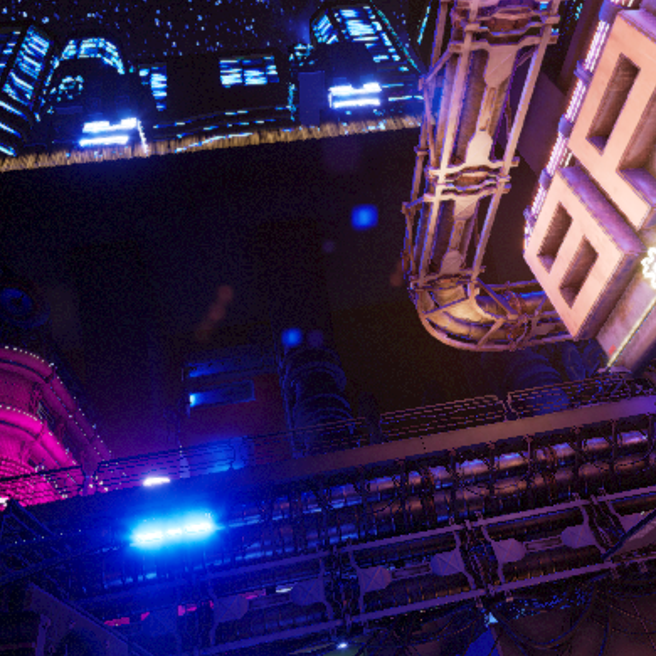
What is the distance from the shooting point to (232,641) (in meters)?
19.0

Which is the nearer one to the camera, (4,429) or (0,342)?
(4,429)

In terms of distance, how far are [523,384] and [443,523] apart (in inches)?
1715

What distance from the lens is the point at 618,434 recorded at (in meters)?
22.1

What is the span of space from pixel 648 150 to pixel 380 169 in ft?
213

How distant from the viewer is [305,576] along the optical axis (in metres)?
20.1

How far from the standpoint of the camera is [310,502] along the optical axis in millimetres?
20294

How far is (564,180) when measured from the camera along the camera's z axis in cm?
1411

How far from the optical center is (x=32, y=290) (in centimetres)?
4256

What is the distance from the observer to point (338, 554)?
2002 centimetres

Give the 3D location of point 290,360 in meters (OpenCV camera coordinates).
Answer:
(-4.65, 3.74, 66.17)

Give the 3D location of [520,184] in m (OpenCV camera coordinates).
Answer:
(28.08, -21.23, 77.37)

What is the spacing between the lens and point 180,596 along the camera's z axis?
1919 cm

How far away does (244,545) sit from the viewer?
20.4 meters

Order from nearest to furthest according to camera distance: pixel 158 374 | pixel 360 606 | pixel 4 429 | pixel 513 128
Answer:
pixel 513 128 < pixel 360 606 < pixel 4 429 < pixel 158 374

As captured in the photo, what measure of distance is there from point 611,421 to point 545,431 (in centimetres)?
267

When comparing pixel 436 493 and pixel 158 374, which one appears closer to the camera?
pixel 436 493

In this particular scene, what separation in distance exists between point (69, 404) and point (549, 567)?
37773 millimetres

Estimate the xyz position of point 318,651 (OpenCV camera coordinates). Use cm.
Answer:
(-32, 1077, 1902)

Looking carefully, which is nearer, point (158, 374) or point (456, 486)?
point (456, 486)

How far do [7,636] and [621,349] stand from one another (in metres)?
13.1

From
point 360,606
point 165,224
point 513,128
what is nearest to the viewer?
point 513,128

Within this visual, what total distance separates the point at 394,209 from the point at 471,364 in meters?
24.2
